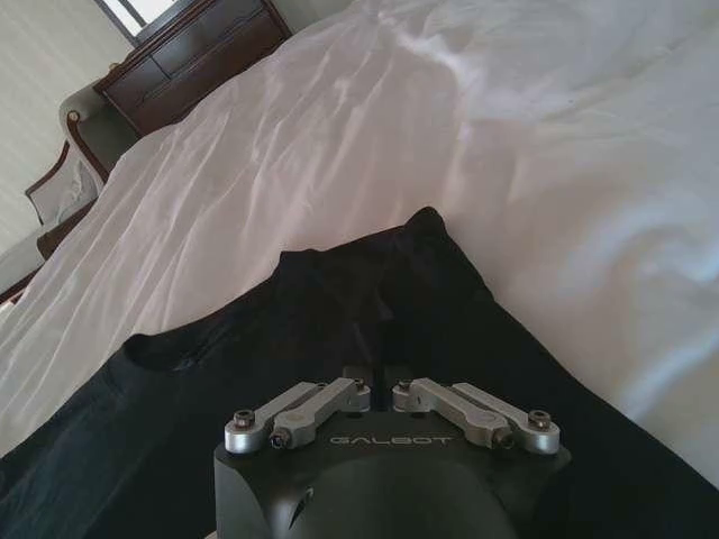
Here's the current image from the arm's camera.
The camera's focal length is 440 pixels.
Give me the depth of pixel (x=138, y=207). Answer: Roughly 0.798 meters.
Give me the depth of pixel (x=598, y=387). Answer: Roughly 0.178 meters.
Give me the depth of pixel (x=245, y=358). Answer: Roughly 0.300 meters.
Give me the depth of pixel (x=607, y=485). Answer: Roughly 0.149 meters.
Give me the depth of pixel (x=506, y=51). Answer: Roughly 0.417 meters.
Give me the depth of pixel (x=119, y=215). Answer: Roughly 0.843 meters.
